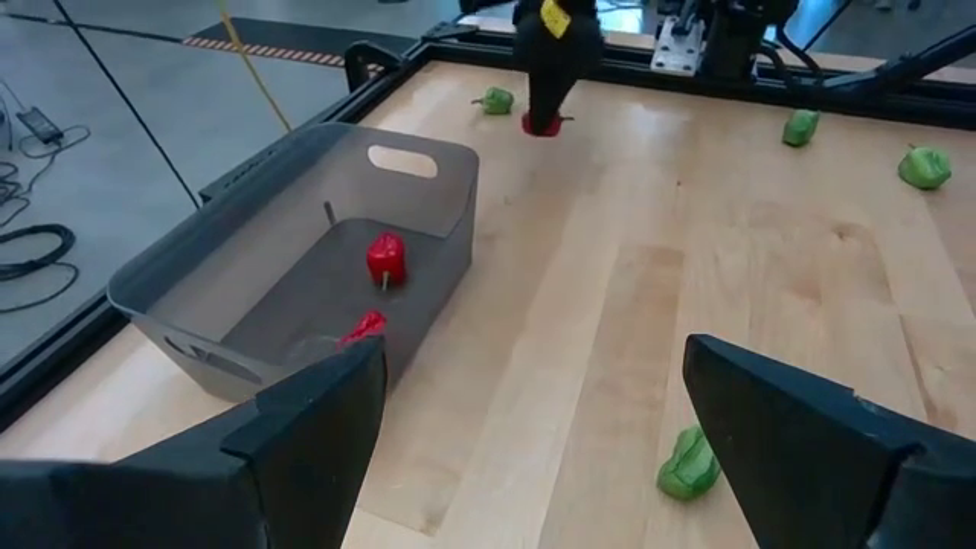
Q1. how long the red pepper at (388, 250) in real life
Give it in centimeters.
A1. I'd put the red pepper at (388, 250) at 3.7 cm.

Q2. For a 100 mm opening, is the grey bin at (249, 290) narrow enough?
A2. No

